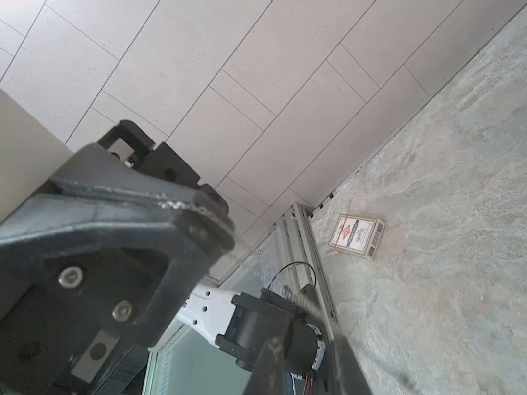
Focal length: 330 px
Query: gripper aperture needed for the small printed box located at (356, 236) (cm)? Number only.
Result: 5.7
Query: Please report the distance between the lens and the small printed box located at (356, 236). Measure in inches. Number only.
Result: 21.4
